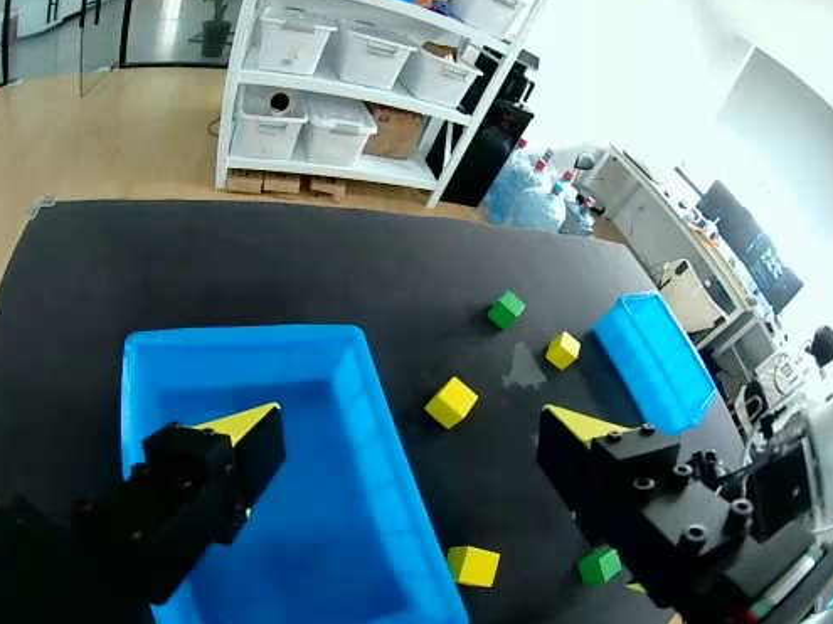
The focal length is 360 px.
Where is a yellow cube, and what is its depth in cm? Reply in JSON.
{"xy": [455, 399], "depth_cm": 29.4}
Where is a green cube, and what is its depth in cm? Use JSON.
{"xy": [507, 308], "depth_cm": 40.4}
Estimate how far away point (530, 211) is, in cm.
172.5
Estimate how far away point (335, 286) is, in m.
0.360
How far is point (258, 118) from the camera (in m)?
1.194
